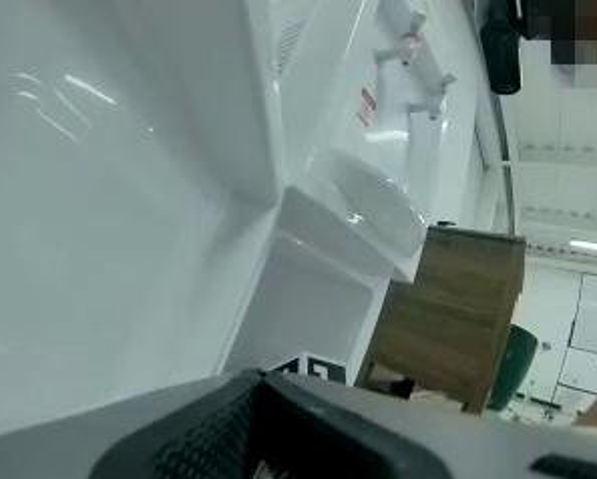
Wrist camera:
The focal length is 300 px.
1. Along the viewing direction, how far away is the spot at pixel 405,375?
Around 1.013 m.
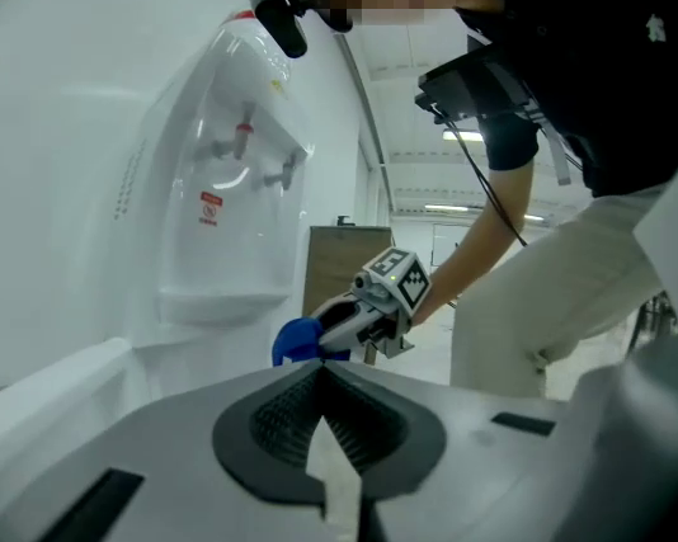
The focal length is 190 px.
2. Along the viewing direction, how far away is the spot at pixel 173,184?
Around 0.155 m.
